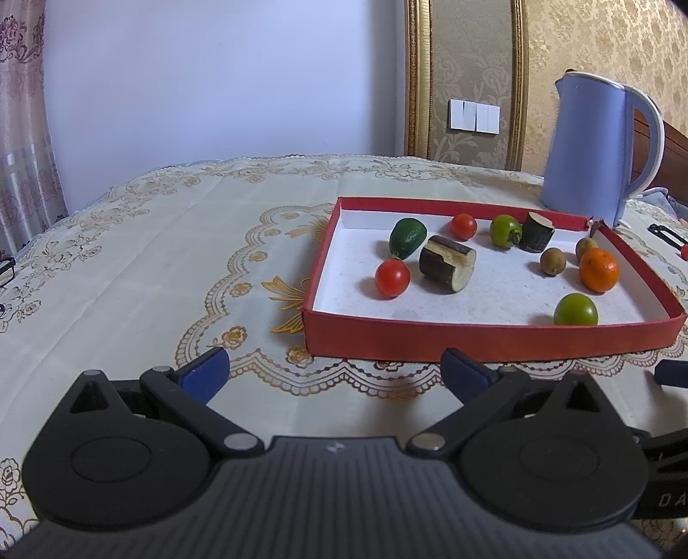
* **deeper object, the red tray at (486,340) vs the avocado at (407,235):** The avocado
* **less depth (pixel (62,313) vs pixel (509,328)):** Pixel (509,328)
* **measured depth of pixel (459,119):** 81.8 cm
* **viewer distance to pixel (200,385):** 10.3 cm
